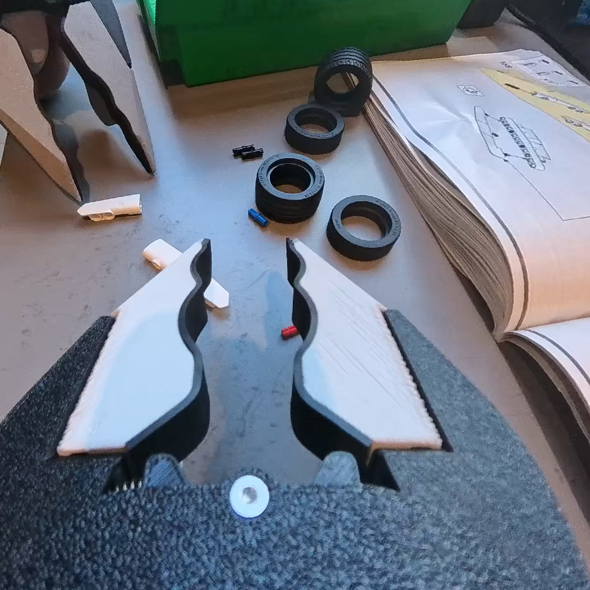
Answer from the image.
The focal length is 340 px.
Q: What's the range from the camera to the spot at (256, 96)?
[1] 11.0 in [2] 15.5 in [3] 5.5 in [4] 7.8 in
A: [1]
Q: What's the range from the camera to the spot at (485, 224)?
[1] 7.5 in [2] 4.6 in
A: [1]
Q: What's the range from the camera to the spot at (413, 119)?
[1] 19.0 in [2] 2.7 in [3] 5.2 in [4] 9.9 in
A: [4]
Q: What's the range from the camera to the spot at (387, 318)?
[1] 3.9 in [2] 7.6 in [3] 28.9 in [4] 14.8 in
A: [1]
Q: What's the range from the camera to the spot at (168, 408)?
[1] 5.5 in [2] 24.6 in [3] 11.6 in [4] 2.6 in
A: [4]
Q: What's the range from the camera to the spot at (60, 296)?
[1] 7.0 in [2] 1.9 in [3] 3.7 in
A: [1]
